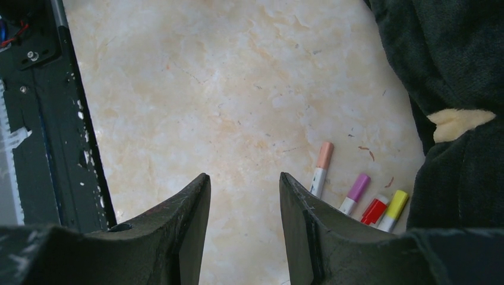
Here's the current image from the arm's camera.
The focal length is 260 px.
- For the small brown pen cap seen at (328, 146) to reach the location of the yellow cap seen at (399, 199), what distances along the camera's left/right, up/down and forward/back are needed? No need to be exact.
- right 7 centimeters, down 5 centimeters, back 2 centimeters
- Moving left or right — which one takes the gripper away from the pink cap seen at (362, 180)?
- left
